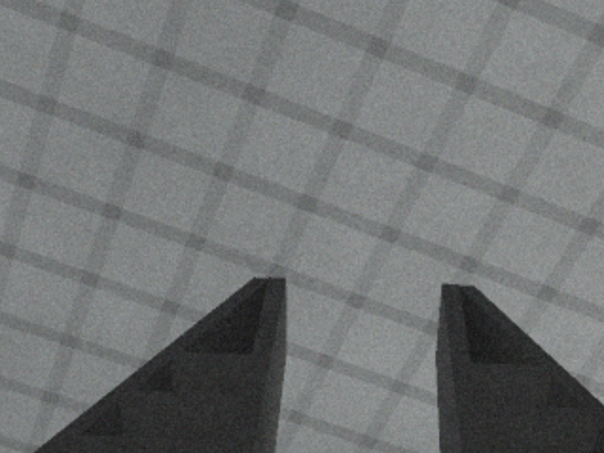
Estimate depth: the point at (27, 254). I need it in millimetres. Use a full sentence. Seen from the camera, the point at (27, 254) lies at a depth of 306 millimetres.
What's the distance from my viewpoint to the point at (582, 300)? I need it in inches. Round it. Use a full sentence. Seen from the camera, the point at (582, 300) lies at a depth of 12 inches.
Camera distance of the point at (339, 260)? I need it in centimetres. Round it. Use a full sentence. Seen from the camera, the point at (339, 260) lies at a depth of 30 centimetres.
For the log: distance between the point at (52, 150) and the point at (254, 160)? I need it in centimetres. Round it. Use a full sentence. Going straight from the point at (52, 150) to the point at (254, 160) covers 6 centimetres.
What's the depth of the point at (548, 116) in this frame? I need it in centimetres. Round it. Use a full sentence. In this image, the depth of the point at (548, 116) is roughly 27 centimetres.
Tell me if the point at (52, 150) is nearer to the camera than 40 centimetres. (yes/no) yes
